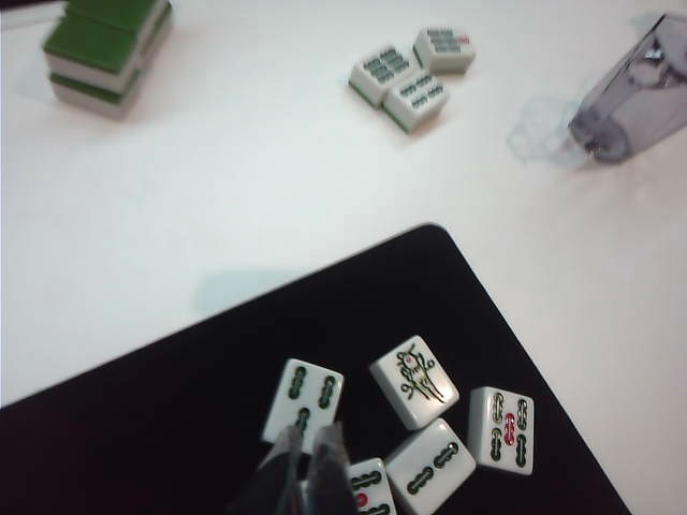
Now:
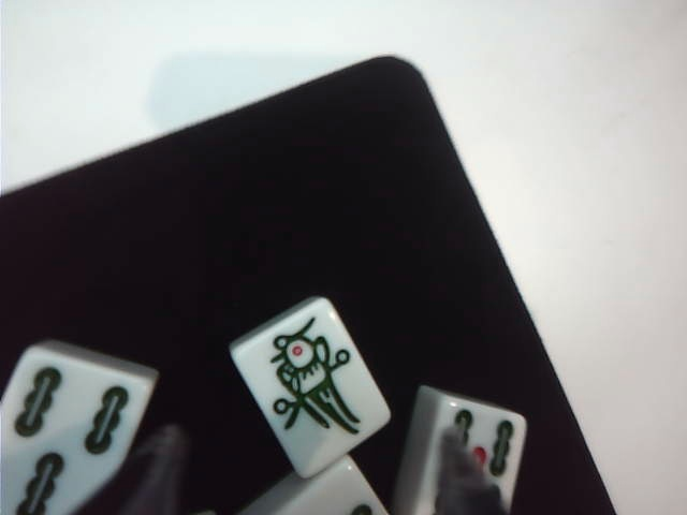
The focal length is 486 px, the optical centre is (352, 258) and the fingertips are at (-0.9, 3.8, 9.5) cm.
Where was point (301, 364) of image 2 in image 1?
[411, 367]
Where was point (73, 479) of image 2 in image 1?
[314, 421]
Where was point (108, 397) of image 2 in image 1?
[327, 381]
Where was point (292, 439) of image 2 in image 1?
[412, 405]
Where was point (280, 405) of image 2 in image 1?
[404, 387]
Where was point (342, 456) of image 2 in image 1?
[437, 417]
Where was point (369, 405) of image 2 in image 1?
[448, 388]
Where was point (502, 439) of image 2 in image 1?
[522, 409]
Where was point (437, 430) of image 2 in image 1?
[485, 404]
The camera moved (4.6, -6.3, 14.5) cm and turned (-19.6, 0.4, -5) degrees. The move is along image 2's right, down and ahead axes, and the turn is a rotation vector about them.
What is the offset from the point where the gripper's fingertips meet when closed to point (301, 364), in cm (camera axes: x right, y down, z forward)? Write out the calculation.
Match in image 1: (411, 367)
Lens distortion: small
Without the rotation = (411, 367) rotated by (19.6, -0.4, 5) degrees = (404, 203)
Parallax in y = 203 - 364 = -161 px
Pixels from centre = 203 - 258 = -55 px
Depth = (focal length * move down - pixels from centre * move ahead) / parallax = (486 * (-6.3) - (-55) * 14.5) / (-161) = (-3061.8 - (-797.5)) / (-161) = -2264.3 / (-161) = 14.1 cm
Right of the camera = (x - centre x) * depth / focal length = (301 - 352) * 14.1 / 486 = -1.5 cm
Down from the camera = (y - centre y) * depth / focal length = (364 - 258) * 14.1 / 486 = 3.1 cm
Offset = (right, down, depth) - fingertips = (-1.5, 3.1, 14.1) - (-0.9, 3.8, 9.5) = (-0.6, -0.7, 4.6) cm
Would the fingertips close on that exact spot? no
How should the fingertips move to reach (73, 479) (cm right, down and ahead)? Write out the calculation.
Match in image 1: (314, 421)
Lens distortion: small
Without the rotation = (314, 421) rotated by (19.6, -0.4, 5) degrees = (306, 245)
Parallax in y = 245 - 479 = -234 px
Pixels from centre = 245 - 258 = -13 px
Depth = (focal length * move down - pixels from centre * move ahead) / parallax = (486 * (-6.3) - (-13) * 14.5) / (-234) = (-3061.8 - (-188.5)) / (-234) = -2873.3 / (-234) = 12.3 cm
Right of the camera = (x - centre x) * depth / focal length = (73 - 352) * 12.3 / 486 = -7.1 cm
Down from the camera = (y - centre y) * depth / focal length = (479 - 258) * 12.3 / 486 = 5.6 cm
Offset = (right, down, depth) - fingertips = (-7.1, 5.6, 12.3) - (-0.9, 3.8, 9.5) = (-6.2, 1.8, 2.8) cm
Would the fingertips close on that exact spot? no
